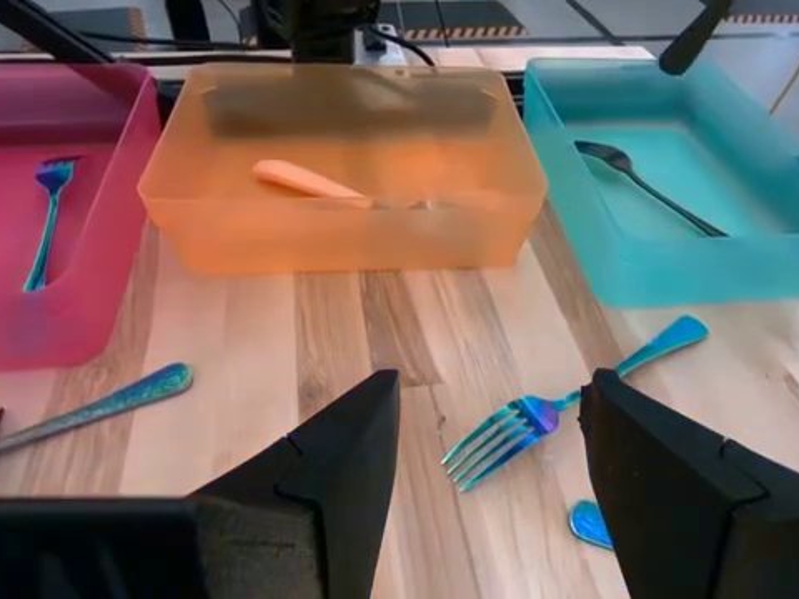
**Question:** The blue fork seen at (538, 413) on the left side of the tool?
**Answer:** nope

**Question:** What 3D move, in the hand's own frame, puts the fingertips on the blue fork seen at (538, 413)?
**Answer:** 1.7 inches right, 3.9 inches down, 5.9 inches forward

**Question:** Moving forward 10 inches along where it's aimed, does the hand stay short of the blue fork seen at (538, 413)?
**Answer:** nope

